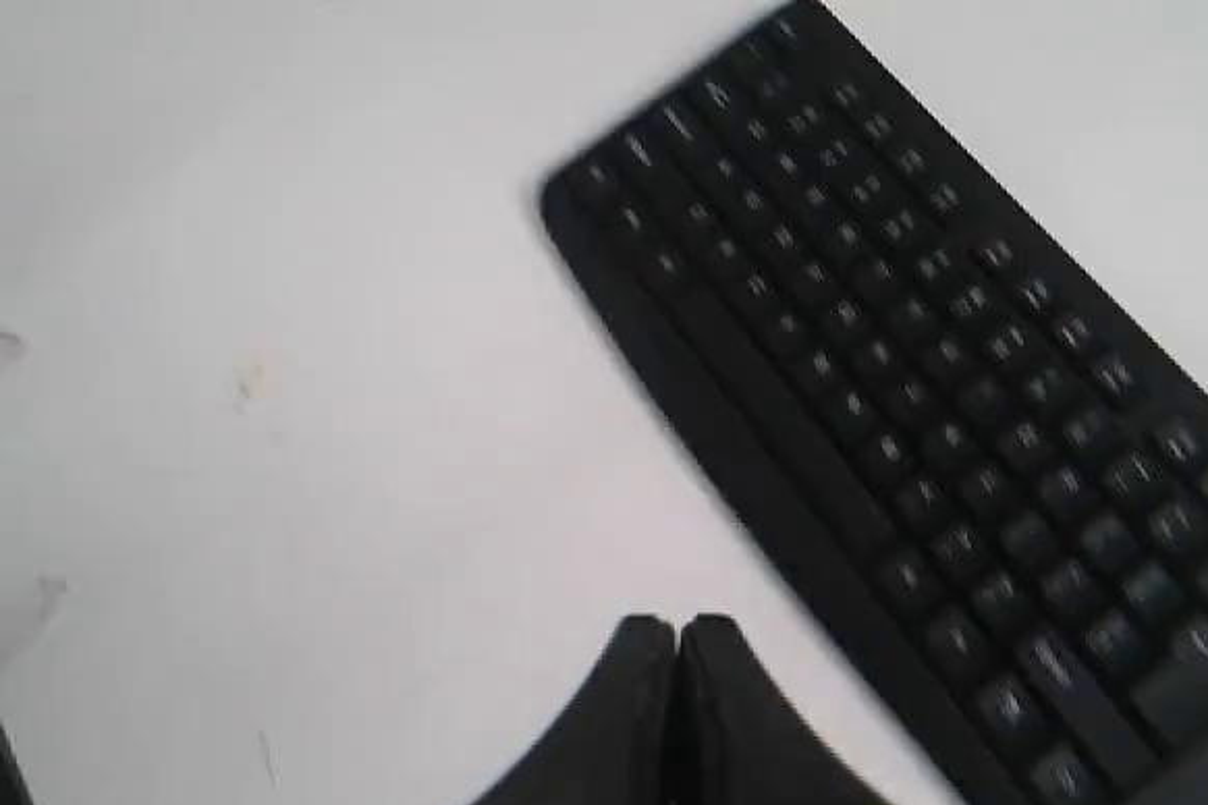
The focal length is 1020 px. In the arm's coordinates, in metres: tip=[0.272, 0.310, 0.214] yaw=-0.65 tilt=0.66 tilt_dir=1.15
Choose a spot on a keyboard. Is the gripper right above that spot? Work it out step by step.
Keyboard: at (1049, 550)
Going straight down, the gripper lands at: (772, 752)
Gap right in the image ≈ 0.088 m
Gap up in the image ≈ 0.062 m
Image right, in the arm's axes = (cos(yaw), sin(yaw)) = (cos(-0.65), sin(-0.65)) = (0.796, -0.605)
Image up, in the arm's axes = (-sin(yaw), cos(yaw)) = (0.605, 0.796)
Move = gap right * image right + gap up * image up = 0.088 * (0.796, -0.605) + 0.062 * (0.605, 0.796) = (0.108, -0.004) m
New position = tip + move = (0.272, 0.310) + (0.108, -0.004) = (0.380, 0.306) m
Length of the move = sqrt(0.108^2 + (-0.004)^2) = 0.108 m
Lined up (within 0.02 m)? 0.108 >= 0.02, so no
